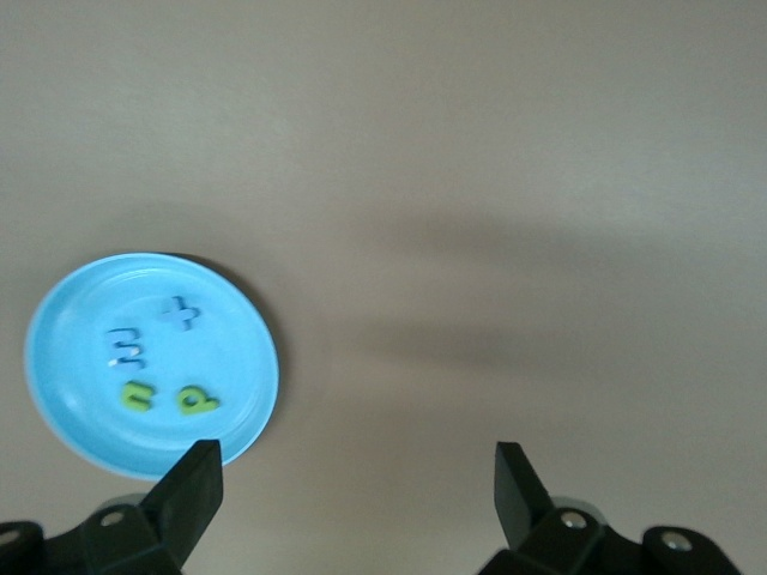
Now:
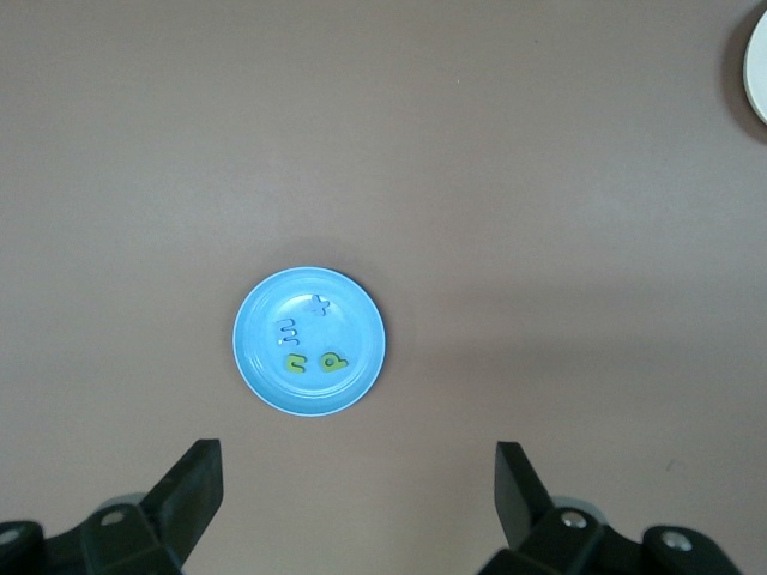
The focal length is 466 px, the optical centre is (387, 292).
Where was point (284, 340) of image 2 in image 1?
[120, 361]
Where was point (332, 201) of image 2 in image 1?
[214, 149]
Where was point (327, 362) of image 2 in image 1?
[188, 400]
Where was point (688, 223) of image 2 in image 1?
[745, 259]
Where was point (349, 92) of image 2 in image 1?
out of view
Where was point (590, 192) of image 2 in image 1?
[620, 193]
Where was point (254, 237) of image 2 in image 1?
[77, 190]
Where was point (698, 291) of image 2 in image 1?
[733, 355]
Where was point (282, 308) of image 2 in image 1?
[119, 311]
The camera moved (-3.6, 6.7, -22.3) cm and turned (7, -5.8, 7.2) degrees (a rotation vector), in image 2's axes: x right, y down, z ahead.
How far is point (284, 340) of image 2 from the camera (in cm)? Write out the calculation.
In image 1: (120, 361)
Lens distortion: small
Without the rotation = (120, 361) rotated by (-7, 5.8, -7.2) degrees = (186, 445)
Shift in y = 445 − 340 = 105 px
Pixels from centre = 445 − 292 = 153 px
Depth = (focal length × move down − pixels from centre × move ahead) ÷ shift = (466 × 6.7 − 153 × (-22.3)) ÷ 105 = (3122.2 − (-3411.9)) ÷ 105 = 6534.1 ÷ 105 = 62.2 cm
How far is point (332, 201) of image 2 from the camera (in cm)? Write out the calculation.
In image 1: (214, 149)
Lens distortion: small
Without the rotation = (214, 149) rotated by (-7, 5.8, -7.2) degrees = (258, 231)
Shift in x = 258 − 332 = -74 px
Pixels from centre = 258 − 387 = -129 px
Depth = (focal length × move right − pixels from centre × move ahead) ÷ shift = (466 × (-3.6) − (-129) × (-22.3)) ÷ (-74) = (-1677.6 − 2876.7) ÷ (-74) = -4554.3 ÷ (-74) = 61.5 cm
